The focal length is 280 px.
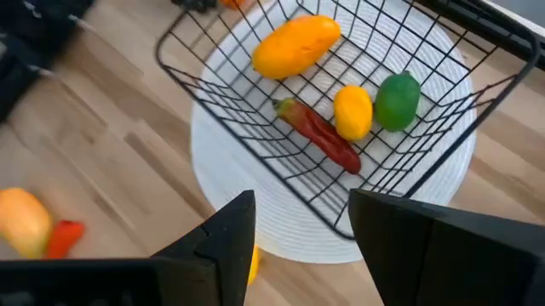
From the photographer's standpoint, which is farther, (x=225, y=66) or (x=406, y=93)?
(x=225, y=66)

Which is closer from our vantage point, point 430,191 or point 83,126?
point 430,191

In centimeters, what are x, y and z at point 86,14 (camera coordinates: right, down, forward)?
(-34.1, -24.9, 48.7)

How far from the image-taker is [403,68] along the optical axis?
35.4cm

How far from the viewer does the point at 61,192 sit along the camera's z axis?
445mm

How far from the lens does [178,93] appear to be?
42.3 cm

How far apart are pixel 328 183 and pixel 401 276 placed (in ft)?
0.94

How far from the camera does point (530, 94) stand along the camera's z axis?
321 mm

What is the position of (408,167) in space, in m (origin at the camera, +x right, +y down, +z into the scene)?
(0.159, 0.017, 0.335)

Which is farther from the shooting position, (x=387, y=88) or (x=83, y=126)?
(x=83, y=126)

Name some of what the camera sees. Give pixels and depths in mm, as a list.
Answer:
- red chilli [319, 134]: 334 mm
- lemon [352, 110]: 315 mm
- green pepper [398, 100]: 306 mm
- orange mango [296, 44]: 333 mm

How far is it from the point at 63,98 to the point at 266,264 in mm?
444

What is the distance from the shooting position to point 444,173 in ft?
1.07

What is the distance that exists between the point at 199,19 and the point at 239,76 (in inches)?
4.93

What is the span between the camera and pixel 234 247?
70mm

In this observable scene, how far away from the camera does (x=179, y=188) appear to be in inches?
15.76

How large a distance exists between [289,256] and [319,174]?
4.40 inches

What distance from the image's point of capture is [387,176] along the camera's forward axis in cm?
33.9
